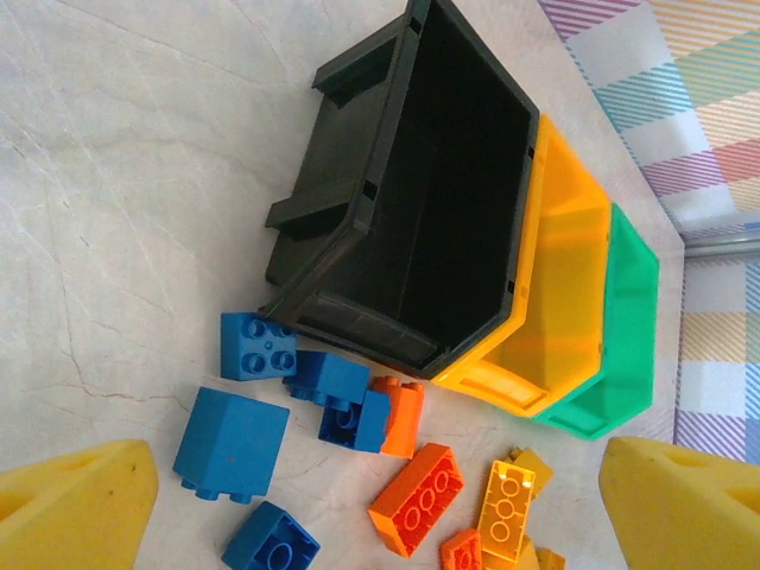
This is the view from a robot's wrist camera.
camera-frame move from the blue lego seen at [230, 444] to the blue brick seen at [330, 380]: 0.038 metres right, 0.019 metres up and 0.037 metres forward
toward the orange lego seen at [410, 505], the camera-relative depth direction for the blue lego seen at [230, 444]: farther
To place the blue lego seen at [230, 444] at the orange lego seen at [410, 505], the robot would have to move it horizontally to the right in the image.
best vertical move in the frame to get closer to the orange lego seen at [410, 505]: down
